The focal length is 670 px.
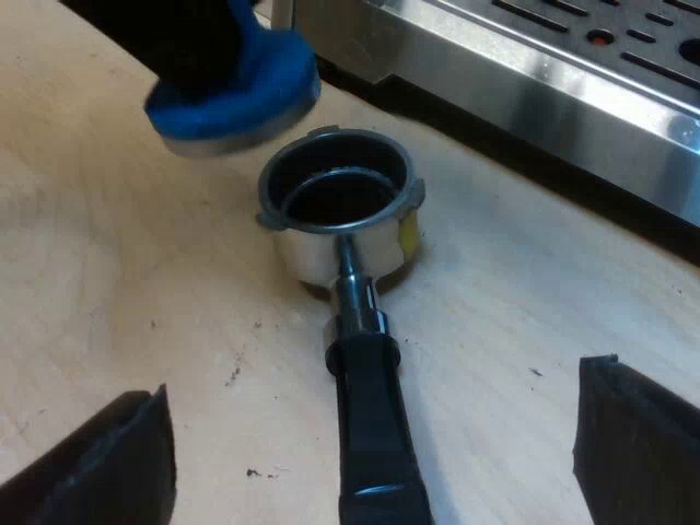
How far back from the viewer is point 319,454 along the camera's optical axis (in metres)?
0.224

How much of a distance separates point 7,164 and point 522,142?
23.7cm

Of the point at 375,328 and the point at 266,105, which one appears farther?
the point at 375,328

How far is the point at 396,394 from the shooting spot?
0.210 meters

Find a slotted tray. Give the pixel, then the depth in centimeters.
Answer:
(645, 60), 25.8 centimeters

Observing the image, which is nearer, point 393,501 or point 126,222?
point 393,501

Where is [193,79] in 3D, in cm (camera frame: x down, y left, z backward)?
(-5.0, 4.3, -17.4)

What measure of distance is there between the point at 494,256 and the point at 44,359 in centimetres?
17.8

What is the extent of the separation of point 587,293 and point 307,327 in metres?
0.109

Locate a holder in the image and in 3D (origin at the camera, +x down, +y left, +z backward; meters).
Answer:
(316,246), at (-0.010, 0.015, -0.235)

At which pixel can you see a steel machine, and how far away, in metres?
(459,49), 0.277 metres

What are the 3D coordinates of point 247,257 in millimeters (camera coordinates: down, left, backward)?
(-7, 47, -278)

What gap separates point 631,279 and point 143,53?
19.5cm

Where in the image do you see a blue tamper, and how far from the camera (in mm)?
(234,93), 177 mm

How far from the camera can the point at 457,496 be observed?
0.701ft

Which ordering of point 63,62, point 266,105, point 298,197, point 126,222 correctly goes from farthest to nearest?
1. point 63,62
2. point 126,222
3. point 298,197
4. point 266,105

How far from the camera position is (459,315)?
0.840 feet

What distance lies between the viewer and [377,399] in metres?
0.206

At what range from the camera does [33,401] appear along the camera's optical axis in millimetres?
239

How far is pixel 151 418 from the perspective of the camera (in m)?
0.094

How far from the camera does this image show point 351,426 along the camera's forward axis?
0.655 ft
